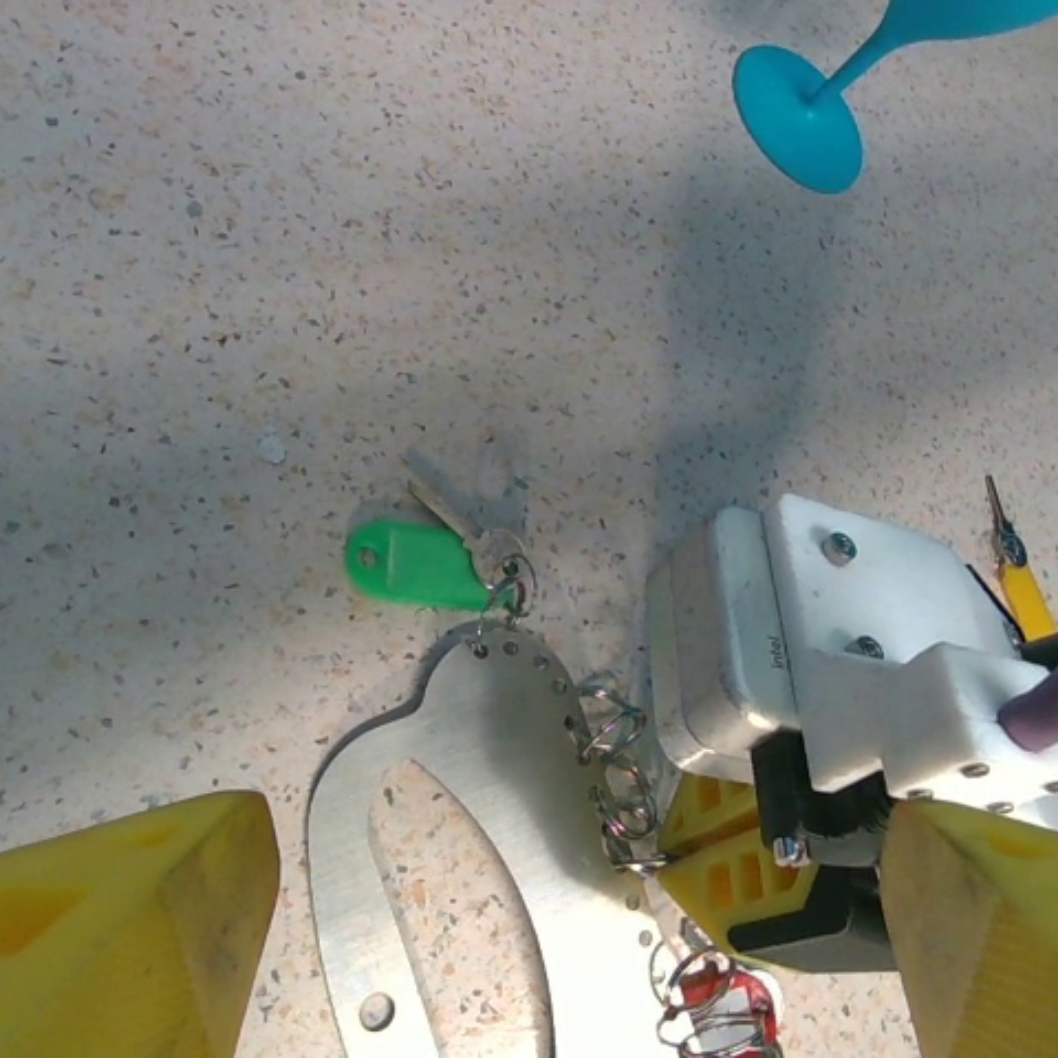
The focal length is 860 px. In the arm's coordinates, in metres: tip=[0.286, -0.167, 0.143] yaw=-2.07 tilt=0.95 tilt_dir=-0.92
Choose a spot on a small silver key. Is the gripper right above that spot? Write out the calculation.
Small silver key: pixel (483, 547)
Where the gripper would land: (299, 845)
Offset right in the picture ≈ 0.042 m
Offset up in the picture ≈ 0.082 m
Picture right, in the arm's axes = (cos(yaw), sin(yaw)) = (cos(-2.07), sin(-2.07)) = (-0.479, -0.878)
Picture up, in the arm's axes = (-sin(yaw), cos(yaw)) = (0.878, -0.479)
Move = offset right · picture right + offset up · picture up = 0.042 · (-0.479, -0.878) + 0.082 · (0.878, -0.479) = (0.052, -0.076) m
Goal = tip + move = (0.286, -0.167) + (0.052, -0.076) = (0.338, -0.243) m
Length of the move = √(0.052² + (-0.076)²) = 0.092 m
Lined up (within 0.02 m)? 0.092 ≥ 0.02, so no
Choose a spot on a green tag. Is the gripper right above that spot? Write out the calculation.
Green tag: pixel (417, 563)
Where the gripper would land: (299, 845)
Offset right in the picture ≈ 0.022 m
Offset up in the picture ≈ 0.074 m
Picture right, in the arm's axes = (cos(yaw), sin(yaw)) = (cos(-2.07), sin(-2.07)) = (-0.479, -0.878)
Picture up, in the arm's axes = (-sin(yaw), cos(yaw)) = (0.878, -0.479)
Move = offset right · picture right + offset up · picture up = 0.022 · (-0.479, -0.878) + 0.074 · (0.878, -0.479) = (0.054, -0.055) m
Goal = tip + move = (0.286, -0.167) + (0.054, -0.055) = (0.340, -0.222) m
Length of the move = √(0.054² + (-0.055)²) = 0.077 m
Lined up (within 0.02 m)? 0.077 ≥ 0.02, so no
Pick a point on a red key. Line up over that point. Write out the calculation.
Red key: pixel (726, 1010)
Where the gripper would land: (299, 845)
Offset right in the picture ≈ 0.125 m
Offset up in the picture ≈ -0.042 m
Picture right, in the arm's axes = (cos(yaw), sin(yaw)) = (cos(-2.07), sin(-2.07)) = (-0.479, -0.878)
Picture up, in the arm's axes = (-sin(yaw), cos(yaw)) = (0.878, -0.479)
Move = offset right · picture right + offset up · picture up = 0.125 · (-0.479, -0.878) + (-0.042) · (0.878, -0.479) = (-0.097, -0.090) m
Goal = tip + move = (0.286, -0.167) + (-0.097, -0.090) = (0.189, -0.257) m
Length of the move = √((-0.097)² + (-0.090)²) = 0.132 m
Lined up to begin with (within 0.02 m)? 0.132 ≥ 0.02, so no
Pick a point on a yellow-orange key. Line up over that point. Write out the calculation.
Yellow-orange key: pixel (1017, 578)
Where the gripper would land: (299, 845)
Offset right in the picture ≈ 0.284 m
Offset up in the picture ≈ 0.110 m
Picture right, in the arm's axes = (cos(yaw), sin(yaw)) = (cos(-2.07), sin(-2.07)) = (-0.479, -0.878)
Picture up, in the arm's axes = (-sin(yaw), cos(yaw)) = (0.878, -0.479)
Move = offset right · picture right + offset up · picture up = 0.284 · (-0.479, -0.878) + 0.110 · (0.878, -0.479) = (-0.039, -0.302) m
Goal = tip + move = (0.286, -0.167) + (-0.039, -0.302) = (0.247, -0.469) m
Length of the move = √((-0.039)² + (-0.302)²) = 0.305 m
Lined up to begin with (within 0.02 m)? 0.305 ≥ 0.02, so no
